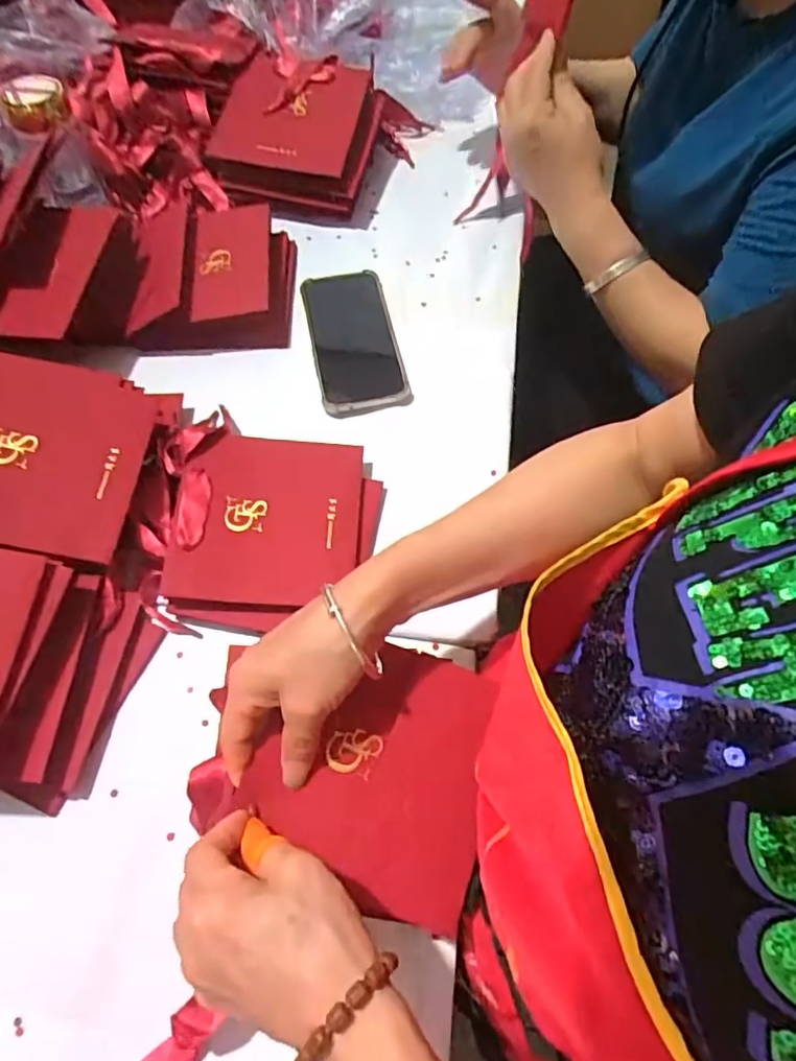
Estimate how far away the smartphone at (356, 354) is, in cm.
56.6
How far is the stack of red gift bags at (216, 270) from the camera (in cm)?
58.0
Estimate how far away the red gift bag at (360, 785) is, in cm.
34.4
